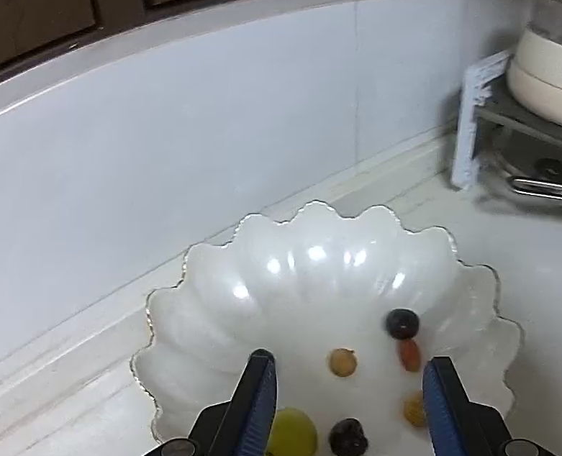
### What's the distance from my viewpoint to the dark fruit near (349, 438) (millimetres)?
~277 mm

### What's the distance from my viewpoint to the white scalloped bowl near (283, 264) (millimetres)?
~411 mm

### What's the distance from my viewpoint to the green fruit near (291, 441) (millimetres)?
~261 mm

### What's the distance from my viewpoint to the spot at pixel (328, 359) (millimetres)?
~356 mm

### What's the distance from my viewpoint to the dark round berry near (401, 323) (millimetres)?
~348 mm

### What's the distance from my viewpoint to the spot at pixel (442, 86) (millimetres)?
~510 mm

